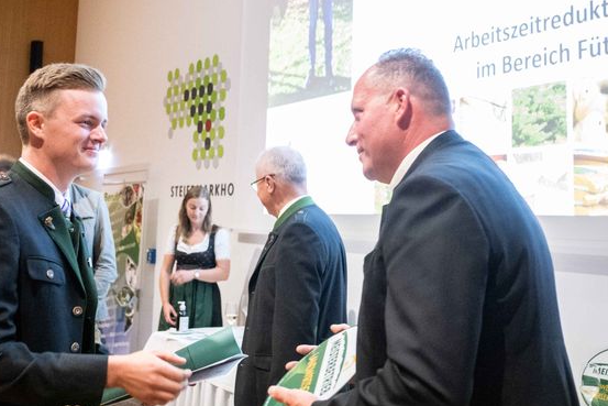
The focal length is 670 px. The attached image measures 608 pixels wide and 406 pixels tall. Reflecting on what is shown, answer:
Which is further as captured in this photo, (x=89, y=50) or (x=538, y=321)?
(x=89, y=50)

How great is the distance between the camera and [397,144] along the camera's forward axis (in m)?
1.45

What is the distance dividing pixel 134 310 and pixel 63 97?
489 centimetres

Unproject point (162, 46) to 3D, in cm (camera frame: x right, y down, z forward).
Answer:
(-135, -149, 626)

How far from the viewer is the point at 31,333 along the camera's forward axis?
54.1 inches

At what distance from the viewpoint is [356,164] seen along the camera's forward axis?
3.47 meters

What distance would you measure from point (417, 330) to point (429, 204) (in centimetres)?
22

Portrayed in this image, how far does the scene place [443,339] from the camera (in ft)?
3.67

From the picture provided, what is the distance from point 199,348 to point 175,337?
1.45 meters

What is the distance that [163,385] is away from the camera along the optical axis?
4.45 feet

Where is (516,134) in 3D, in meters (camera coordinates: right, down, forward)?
(0.82, -0.26, 2.59)

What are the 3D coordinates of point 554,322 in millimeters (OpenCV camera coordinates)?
(464, 221, 1263)

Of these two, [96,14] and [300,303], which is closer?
[300,303]

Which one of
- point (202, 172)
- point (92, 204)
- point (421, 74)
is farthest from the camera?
point (202, 172)

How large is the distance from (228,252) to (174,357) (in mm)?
3280

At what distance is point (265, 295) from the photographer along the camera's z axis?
2.61 meters

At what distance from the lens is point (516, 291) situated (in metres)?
1.21

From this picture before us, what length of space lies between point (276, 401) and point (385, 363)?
0.29 meters

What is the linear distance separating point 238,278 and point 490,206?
12.2 feet

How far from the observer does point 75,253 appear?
1539 mm

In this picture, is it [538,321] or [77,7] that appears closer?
[538,321]

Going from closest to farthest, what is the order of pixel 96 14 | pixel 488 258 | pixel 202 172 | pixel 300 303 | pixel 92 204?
pixel 488 258 → pixel 300 303 → pixel 92 204 → pixel 202 172 → pixel 96 14

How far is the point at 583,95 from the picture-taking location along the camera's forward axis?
235 cm
